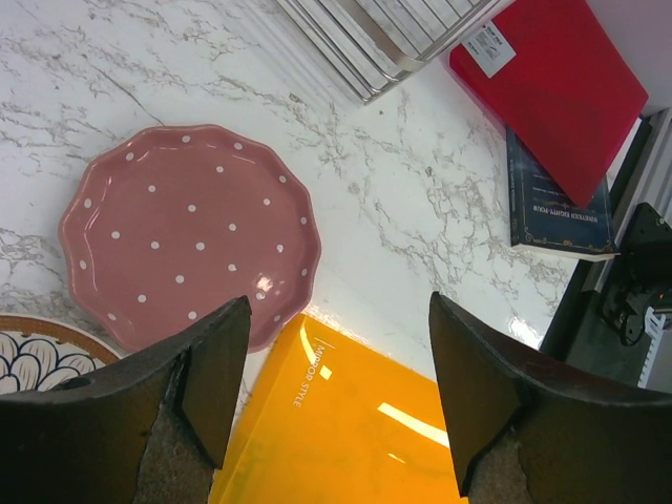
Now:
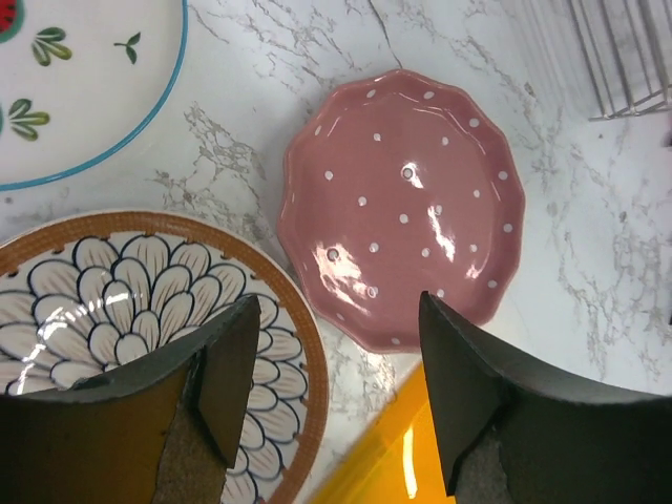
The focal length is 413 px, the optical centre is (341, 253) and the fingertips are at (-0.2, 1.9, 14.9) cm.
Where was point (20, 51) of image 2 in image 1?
out of view
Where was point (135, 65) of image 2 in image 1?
out of view
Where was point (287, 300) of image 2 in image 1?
[93, 351]
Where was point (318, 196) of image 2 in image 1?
[110, 255]
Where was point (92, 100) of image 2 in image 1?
out of view
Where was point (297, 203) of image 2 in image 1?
[91, 267]
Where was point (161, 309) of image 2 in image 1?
out of view
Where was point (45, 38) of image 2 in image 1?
out of view
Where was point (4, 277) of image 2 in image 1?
out of view
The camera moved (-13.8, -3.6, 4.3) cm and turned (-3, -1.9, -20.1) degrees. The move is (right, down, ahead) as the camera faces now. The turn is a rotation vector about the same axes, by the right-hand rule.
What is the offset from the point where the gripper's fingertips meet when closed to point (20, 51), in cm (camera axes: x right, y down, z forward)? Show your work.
Same point in image 1: out of view, so can't triangulate
Depth by eye ~ 21.4 cm
Right of the camera ~ -16.9 cm
Down from the camera ~ -10.6 cm
Offset = (right, down, depth) - fingertips = (-16.9, -10.6, 21.4) - (-0.2, 1.9, 14.9) = (-16.7, -12.5, 6.5) cm
Between the fingers? no
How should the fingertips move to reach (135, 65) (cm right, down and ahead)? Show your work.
Same point in image 1: out of view, so can't triangulate
Depth by eye ~ 23.3 cm
Right of the camera ~ -11.8 cm
Down from the camera ~ -10.8 cm
Offset = (right, down, depth) - fingertips = (-11.8, -10.8, 23.3) - (-0.2, 1.9, 14.9) = (-11.6, -12.7, 8.4) cm
Between the fingers? no
